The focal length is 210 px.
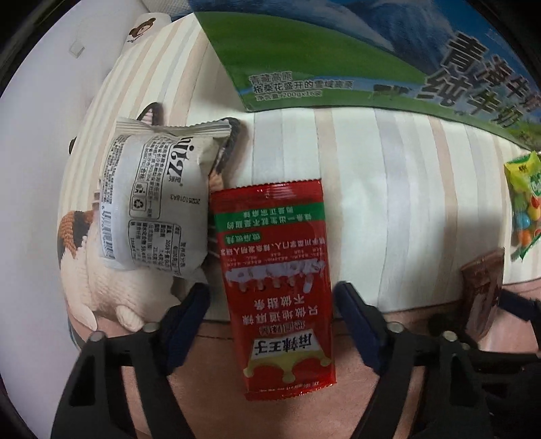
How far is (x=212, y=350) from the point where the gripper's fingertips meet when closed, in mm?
56

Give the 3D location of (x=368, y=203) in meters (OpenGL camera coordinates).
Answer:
(0.044, 0.011, -0.085)

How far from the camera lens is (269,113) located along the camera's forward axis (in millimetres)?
98

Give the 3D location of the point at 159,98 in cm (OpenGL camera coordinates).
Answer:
(-7.8, 9.1, -10.9)

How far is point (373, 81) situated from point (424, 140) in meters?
0.042

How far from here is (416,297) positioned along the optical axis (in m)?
0.081

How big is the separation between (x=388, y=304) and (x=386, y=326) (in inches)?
0.91

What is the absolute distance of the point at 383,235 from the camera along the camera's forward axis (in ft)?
0.274

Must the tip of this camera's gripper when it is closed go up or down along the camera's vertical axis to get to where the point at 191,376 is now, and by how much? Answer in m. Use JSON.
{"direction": "down", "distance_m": 0.053}

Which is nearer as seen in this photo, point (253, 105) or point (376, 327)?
point (376, 327)

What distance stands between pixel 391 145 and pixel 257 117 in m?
0.070

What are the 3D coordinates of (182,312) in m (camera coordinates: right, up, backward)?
(-0.035, -0.033, -0.072)

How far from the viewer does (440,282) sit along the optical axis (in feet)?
0.257

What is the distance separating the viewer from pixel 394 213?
0.273 feet

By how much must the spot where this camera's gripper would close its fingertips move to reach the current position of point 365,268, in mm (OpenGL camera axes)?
(42, 17, 46)

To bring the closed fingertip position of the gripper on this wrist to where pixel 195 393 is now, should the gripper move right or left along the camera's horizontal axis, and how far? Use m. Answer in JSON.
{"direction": "left", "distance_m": 0.046}

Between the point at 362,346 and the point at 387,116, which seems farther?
the point at 387,116

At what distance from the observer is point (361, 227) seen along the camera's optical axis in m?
0.086

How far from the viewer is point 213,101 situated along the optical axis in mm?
104

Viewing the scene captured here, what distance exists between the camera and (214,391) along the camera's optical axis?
3.56 inches

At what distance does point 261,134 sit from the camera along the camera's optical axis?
96 millimetres

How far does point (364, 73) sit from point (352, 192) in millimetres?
60
